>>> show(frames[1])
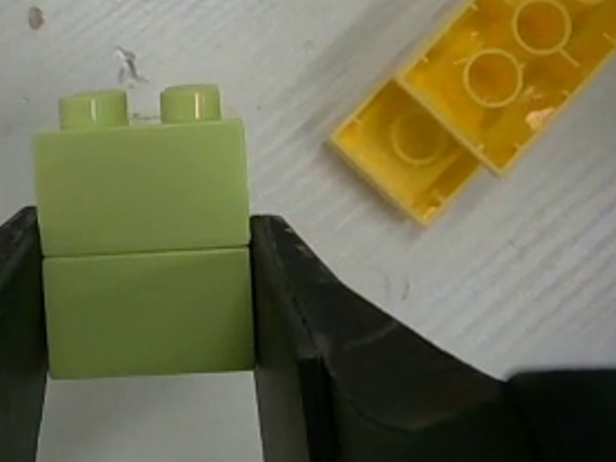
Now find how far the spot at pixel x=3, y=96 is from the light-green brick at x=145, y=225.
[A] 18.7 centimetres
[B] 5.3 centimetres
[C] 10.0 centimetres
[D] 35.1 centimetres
C

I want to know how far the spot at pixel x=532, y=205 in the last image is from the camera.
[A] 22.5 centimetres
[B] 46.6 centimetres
A

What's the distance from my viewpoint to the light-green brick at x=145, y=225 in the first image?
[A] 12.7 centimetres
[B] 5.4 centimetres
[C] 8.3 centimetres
A

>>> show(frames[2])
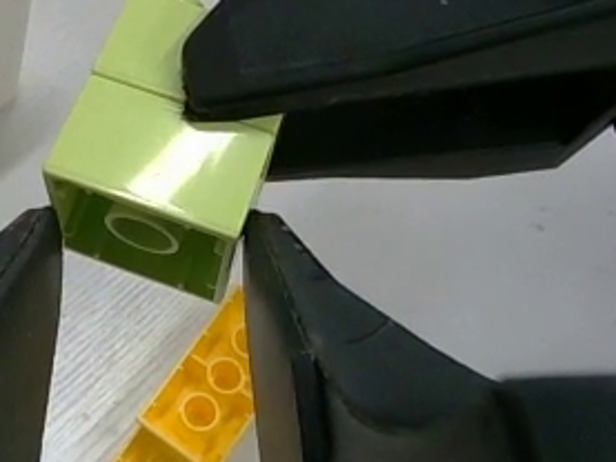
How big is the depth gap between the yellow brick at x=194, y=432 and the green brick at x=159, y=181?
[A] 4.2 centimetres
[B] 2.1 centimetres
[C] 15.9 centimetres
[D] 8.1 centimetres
C

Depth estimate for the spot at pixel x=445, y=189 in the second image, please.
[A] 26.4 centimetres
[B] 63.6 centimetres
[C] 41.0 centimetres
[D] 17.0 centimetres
C

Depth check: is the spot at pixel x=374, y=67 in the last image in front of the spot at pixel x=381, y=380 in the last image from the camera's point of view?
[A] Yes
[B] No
B

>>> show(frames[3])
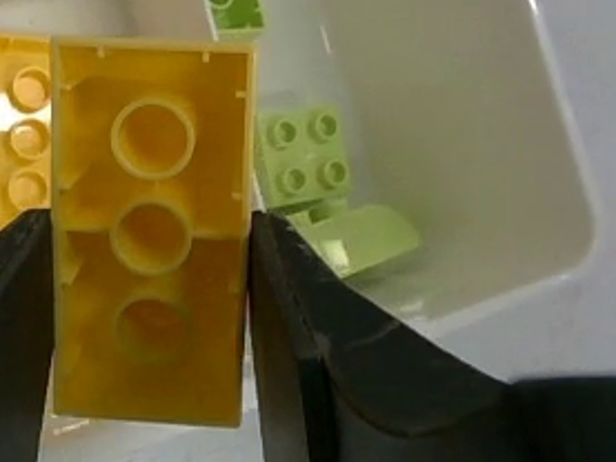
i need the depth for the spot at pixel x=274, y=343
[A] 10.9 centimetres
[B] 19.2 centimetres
A

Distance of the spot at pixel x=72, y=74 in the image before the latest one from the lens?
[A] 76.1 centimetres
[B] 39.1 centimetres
B

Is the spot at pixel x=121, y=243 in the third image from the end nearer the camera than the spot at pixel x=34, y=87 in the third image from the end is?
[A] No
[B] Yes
B

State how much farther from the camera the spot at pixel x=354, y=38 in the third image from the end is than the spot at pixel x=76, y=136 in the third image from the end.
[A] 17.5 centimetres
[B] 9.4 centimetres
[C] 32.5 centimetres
B

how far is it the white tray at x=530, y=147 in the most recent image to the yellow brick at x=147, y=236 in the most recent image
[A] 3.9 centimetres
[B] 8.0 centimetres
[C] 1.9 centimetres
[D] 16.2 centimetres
D

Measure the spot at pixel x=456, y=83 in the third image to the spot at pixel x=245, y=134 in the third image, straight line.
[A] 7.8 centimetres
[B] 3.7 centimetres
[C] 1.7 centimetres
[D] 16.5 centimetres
D

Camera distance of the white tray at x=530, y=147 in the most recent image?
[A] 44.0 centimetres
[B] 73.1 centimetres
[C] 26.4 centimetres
C

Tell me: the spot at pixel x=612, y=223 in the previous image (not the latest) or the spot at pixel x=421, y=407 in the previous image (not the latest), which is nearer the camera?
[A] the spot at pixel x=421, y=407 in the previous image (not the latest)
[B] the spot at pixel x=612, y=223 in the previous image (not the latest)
A

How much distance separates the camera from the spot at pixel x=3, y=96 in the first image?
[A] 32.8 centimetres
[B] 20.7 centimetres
B

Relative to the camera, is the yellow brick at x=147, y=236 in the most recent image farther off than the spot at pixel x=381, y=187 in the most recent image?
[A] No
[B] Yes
A

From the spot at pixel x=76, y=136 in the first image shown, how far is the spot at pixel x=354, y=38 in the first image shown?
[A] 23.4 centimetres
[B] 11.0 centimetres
B

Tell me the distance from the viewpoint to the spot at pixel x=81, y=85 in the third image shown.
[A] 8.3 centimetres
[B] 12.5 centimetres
B

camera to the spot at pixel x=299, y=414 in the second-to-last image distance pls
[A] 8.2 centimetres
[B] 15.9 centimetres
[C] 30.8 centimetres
A

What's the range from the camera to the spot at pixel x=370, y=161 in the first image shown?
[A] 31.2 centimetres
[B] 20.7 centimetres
B

